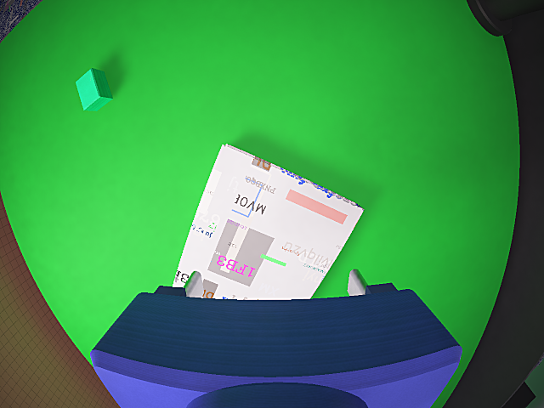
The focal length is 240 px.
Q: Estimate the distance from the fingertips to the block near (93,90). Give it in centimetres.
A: 25.3
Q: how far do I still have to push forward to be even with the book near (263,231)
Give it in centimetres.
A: 6.6
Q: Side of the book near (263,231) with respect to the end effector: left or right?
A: left
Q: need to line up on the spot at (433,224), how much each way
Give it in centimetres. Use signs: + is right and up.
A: (19.7, 1.3)
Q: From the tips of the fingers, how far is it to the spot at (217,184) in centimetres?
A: 10.4
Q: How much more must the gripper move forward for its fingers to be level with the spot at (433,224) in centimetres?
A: 9.1
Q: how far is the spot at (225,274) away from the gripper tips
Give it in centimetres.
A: 9.1
